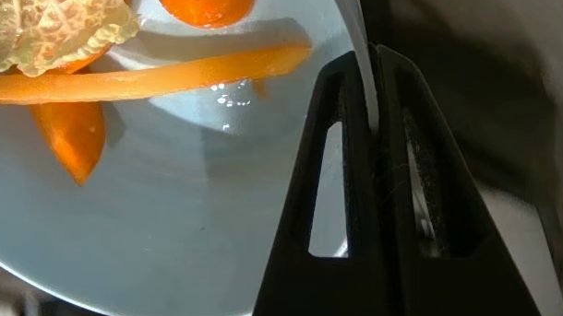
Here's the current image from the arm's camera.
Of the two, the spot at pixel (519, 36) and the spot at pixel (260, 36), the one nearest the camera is the spot at pixel (260, 36).
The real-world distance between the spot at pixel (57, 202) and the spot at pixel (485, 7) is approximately 59 centimetres.
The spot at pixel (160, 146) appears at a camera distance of 16 centimetres.
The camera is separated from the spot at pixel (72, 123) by 15 centimetres.
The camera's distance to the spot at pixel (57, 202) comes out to 15 centimetres.
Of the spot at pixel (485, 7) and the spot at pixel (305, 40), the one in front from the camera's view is the spot at pixel (305, 40).
